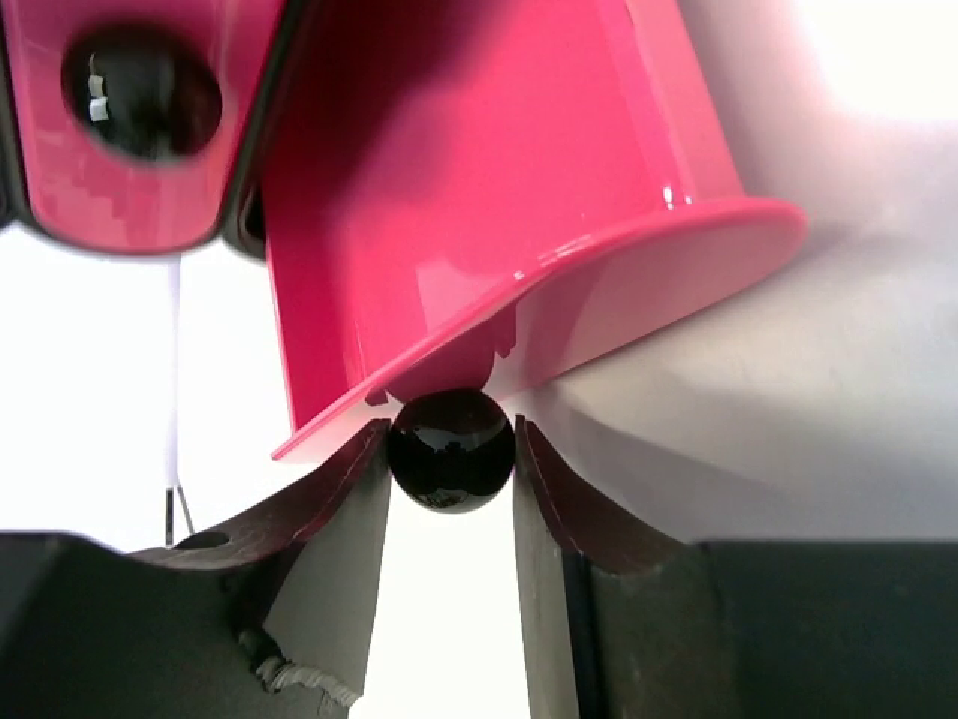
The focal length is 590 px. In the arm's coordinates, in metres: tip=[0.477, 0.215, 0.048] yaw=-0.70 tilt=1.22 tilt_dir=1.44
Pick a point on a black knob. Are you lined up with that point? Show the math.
Black knob: at (138, 86)
Going straight down, the gripper lands at: (537, 429)
Gap right in the picture ≈ -0.017 m
Gap up in the picture ≈ 0.076 m
Picture right, in the arm's axes = (cos(yaw), sin(yaw)) = (cos(-0.70), sin(-0.70)) = (0.765, -0.644)
Picture up, in the arm's axes = (-sin(yaw), cos(yaw)) = (0.644, 0.765)
Move = gap right * picture right + gap up * picture up = -0.017 * (0.765, -0.644) + 0.076 * (0.644, 0.765) = (0.036, 0.069) m
New position = tip + move = (0.477, 0.215) + (0.036, 0.069) = (0.513, 0.284) m
Distance to move = sqrt(0.036^2 + 0.069^2) = 0.078 m
Lined up (within 0.02 m)? 0.078 >= 0.02, so no
